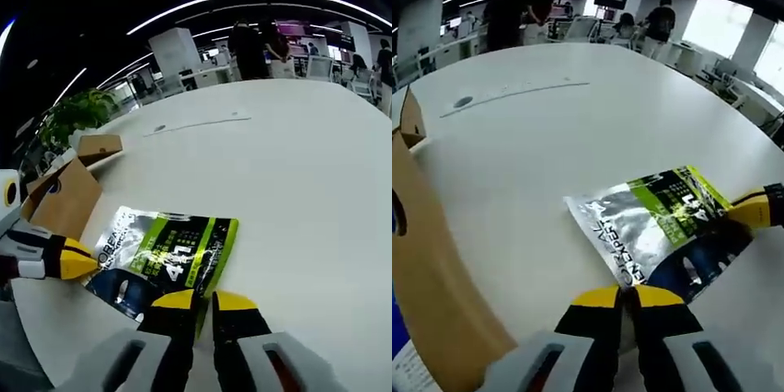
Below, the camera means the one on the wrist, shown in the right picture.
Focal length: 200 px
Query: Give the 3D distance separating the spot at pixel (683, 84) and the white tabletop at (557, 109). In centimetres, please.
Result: Just about 41.4 cm.
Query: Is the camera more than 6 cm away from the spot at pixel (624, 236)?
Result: yes
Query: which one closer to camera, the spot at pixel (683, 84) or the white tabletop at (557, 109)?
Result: the white tabletop at (557, 109)
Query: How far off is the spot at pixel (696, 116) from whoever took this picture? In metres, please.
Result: Depth: 0.317 m.
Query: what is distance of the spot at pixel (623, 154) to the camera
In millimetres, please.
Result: Looks like 214 mm.
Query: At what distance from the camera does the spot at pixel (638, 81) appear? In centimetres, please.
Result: 39.4 cm.
